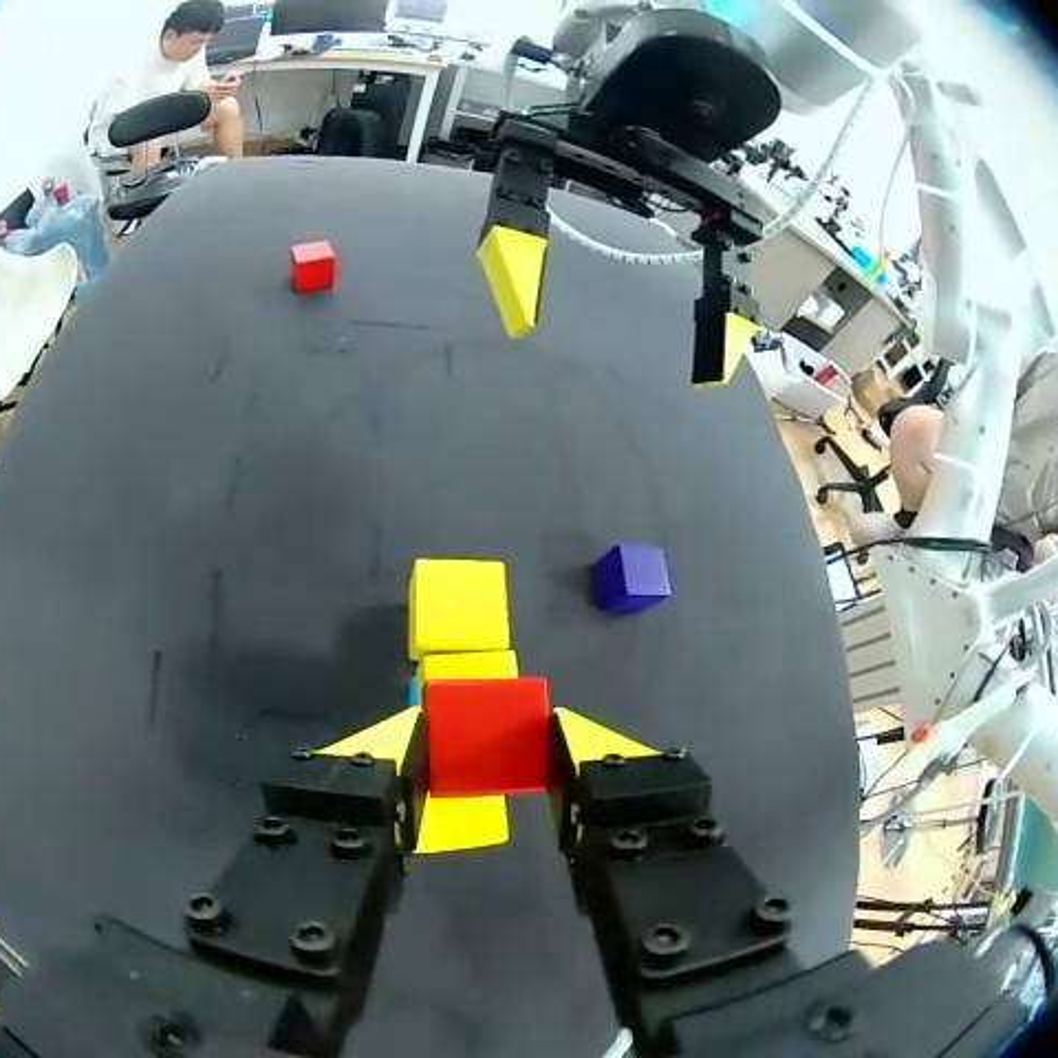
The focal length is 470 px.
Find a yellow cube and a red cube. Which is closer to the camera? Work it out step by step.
Yellow cube: pixel (457, 607), depth ≈ 15.1 cm
Red cube: pixel (316, 263), depth ≈ 29.3 cm
Depths: 15.1 < 29.3
Closer to the camera: yellow cube
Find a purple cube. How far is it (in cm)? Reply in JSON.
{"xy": [629, 574], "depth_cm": 24.4}
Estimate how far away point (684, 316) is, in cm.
43.9
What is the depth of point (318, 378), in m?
0.282
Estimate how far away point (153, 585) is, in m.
0.202
